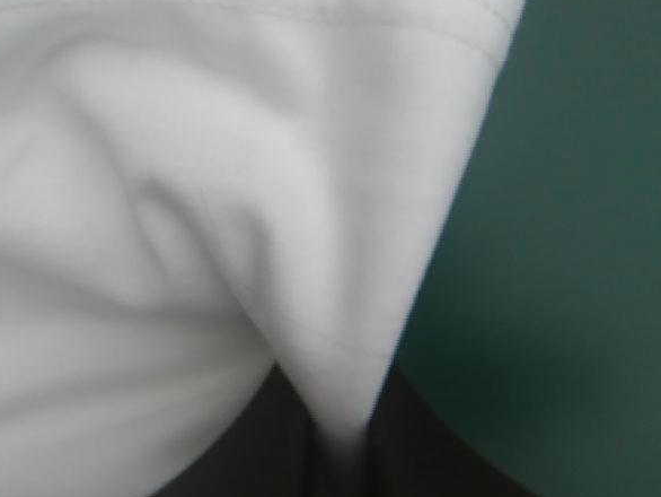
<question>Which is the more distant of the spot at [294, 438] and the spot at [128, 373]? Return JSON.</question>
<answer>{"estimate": "spot at [128, 373]"}</answer>
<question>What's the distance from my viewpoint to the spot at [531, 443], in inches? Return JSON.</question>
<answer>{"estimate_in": 5.5}</answer>
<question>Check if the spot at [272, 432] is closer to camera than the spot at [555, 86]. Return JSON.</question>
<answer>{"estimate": true}</answer>
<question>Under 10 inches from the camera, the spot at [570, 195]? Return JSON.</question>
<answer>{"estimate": true}</answer>
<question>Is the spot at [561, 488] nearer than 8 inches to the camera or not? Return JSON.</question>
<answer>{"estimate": true}</answer>
